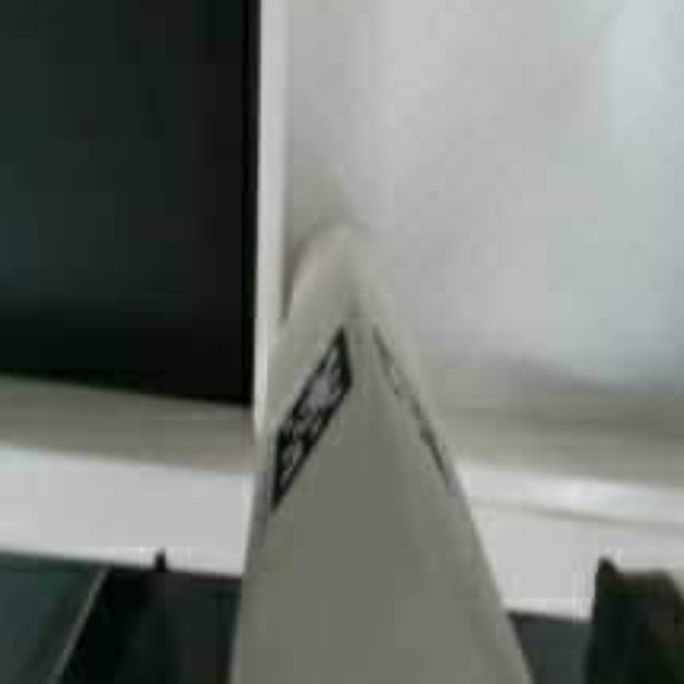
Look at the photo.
Operator: please estimate depth for the spot at pixel (453, 252)
Answer in a sentence.
Robot: The spot at pixel (453, 252) is at a depth of 177 mm.
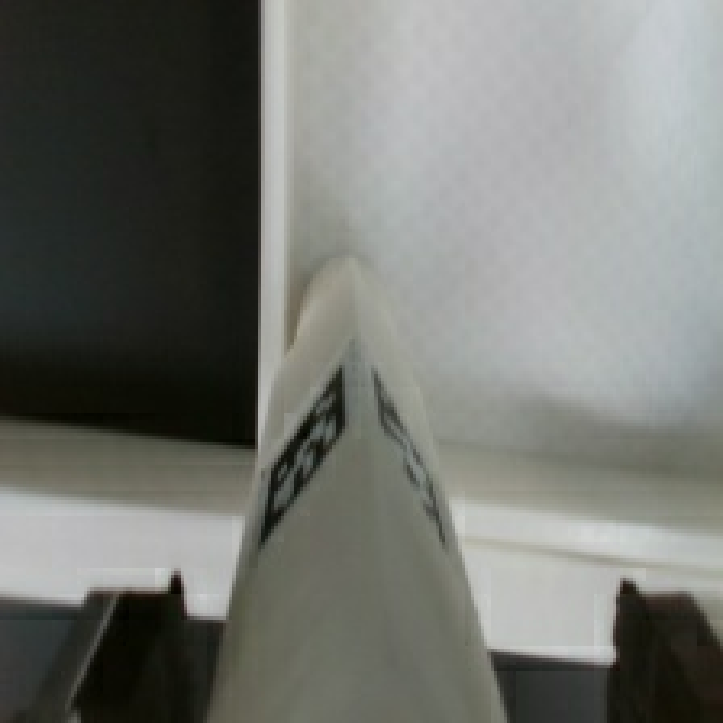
Operator: please estimate depth for the spot at pixel (46, 430)
Answer in a sentence.
Robot: The spot at pixel (46, 430) is at a depth of 170 mm.
